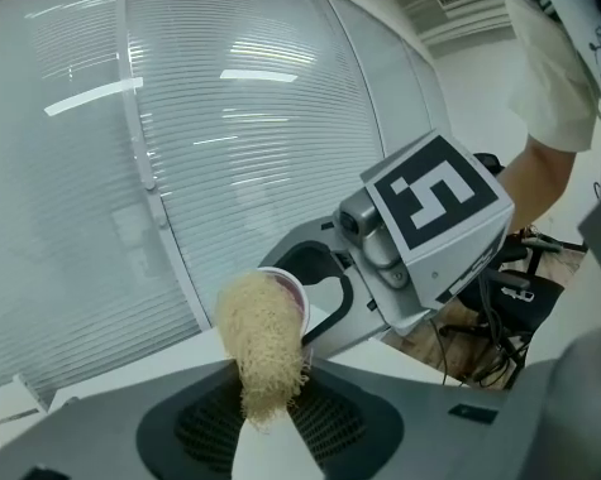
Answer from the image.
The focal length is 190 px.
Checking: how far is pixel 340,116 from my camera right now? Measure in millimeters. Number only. 791
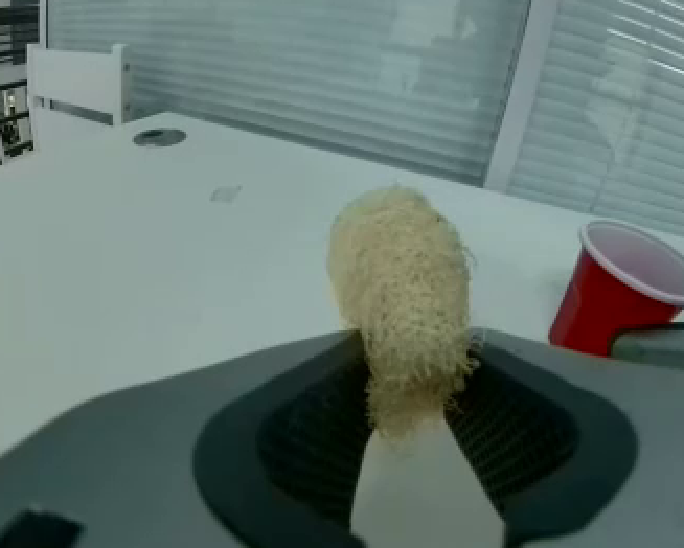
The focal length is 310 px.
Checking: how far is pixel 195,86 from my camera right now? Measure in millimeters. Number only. 457
